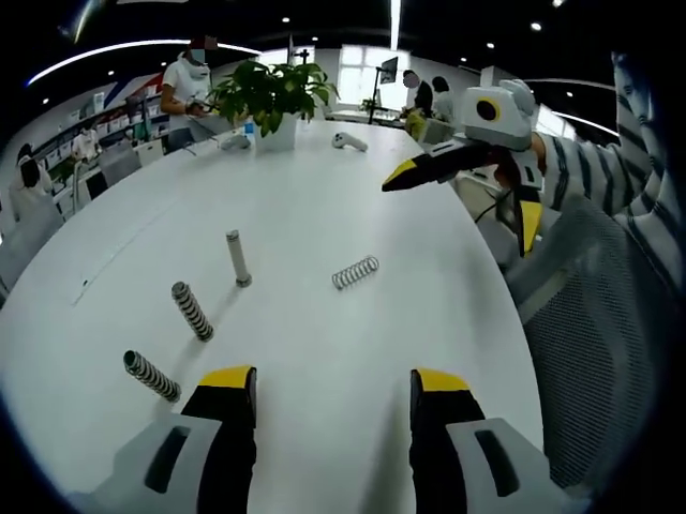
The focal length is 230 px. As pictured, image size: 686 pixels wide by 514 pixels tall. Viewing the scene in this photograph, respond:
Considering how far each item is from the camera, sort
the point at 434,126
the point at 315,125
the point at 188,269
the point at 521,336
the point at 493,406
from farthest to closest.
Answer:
the point at 434,126, the point at 315,125, the point at 188,269, the point at 521,336, the point at 493,406

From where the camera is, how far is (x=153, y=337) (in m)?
0.15

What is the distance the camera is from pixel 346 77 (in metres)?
4.02

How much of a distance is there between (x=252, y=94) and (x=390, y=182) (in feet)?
1.83

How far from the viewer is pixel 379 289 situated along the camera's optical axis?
0.22m

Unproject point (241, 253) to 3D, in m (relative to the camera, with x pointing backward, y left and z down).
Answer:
(-0.193, 0.087, -0.012)

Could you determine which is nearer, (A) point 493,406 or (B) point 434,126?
(A) point 493,406

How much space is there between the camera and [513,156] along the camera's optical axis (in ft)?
0.51

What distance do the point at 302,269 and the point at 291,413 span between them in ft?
0.48

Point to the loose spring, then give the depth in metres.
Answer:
(355, 271), 0.237 metres

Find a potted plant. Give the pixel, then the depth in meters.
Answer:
(267,92), 0.480 meters

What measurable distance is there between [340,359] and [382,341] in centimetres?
3.9

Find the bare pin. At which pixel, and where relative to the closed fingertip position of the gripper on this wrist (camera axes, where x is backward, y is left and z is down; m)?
(237, 258), offset (-0.076, 0.094, -0.066)

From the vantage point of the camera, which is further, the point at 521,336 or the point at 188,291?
the point at 521,336

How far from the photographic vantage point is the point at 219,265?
0.761 ft

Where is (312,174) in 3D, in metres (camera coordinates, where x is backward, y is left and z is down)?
(-0.470, 0.056, -0.205)

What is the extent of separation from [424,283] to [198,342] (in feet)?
0.75

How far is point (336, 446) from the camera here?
11.2 cm

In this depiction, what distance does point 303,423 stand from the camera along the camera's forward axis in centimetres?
12.3

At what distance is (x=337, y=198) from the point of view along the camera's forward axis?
374mm
